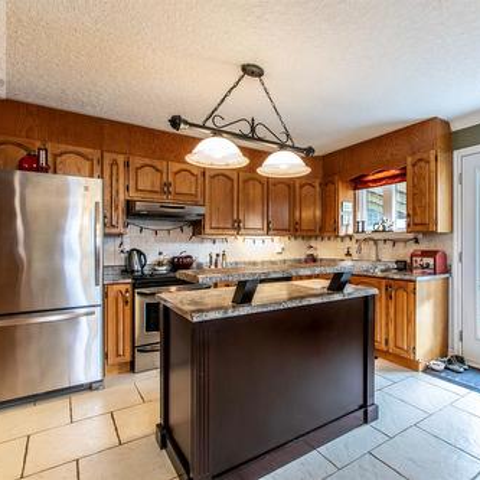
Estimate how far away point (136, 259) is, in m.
3.56
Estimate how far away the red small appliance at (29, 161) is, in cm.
279.1
